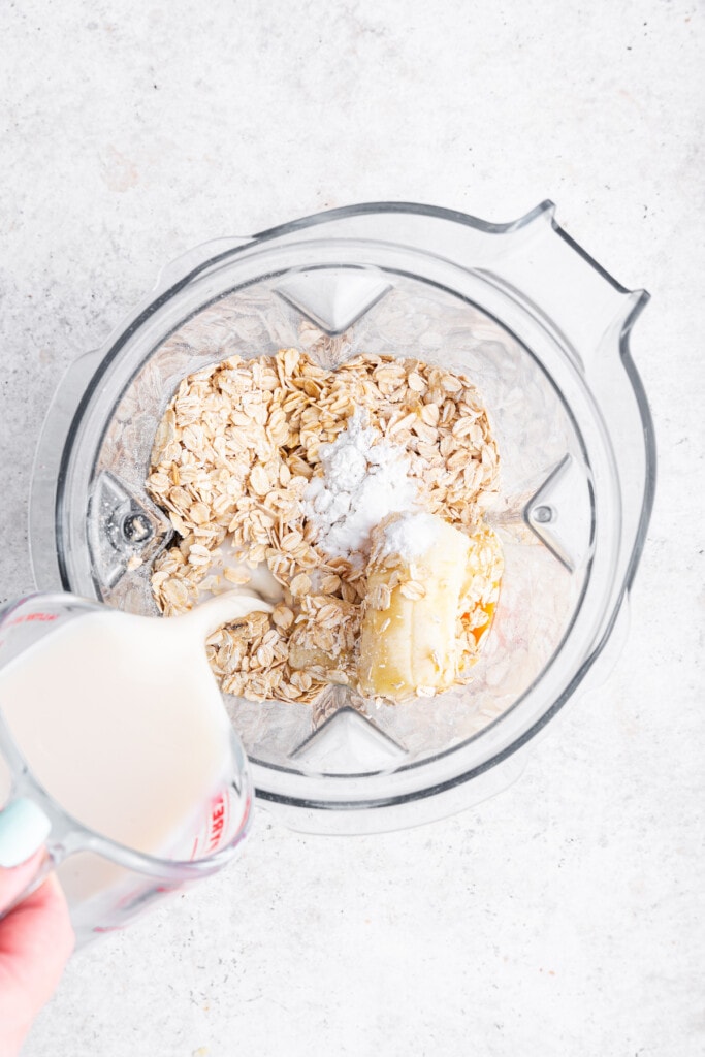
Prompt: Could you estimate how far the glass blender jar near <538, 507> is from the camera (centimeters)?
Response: Approx. 42.4 cm

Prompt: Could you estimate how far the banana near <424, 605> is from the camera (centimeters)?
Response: Approx. 39.7 cm

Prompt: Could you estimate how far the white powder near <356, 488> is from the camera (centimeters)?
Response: Approx. 41.3 cm

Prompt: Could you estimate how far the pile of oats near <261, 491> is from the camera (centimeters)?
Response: Approx. 41.5 cm

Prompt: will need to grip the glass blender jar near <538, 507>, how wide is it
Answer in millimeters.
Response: Approx. 162 mm

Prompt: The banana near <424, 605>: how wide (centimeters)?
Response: Approx. 3.4 cm

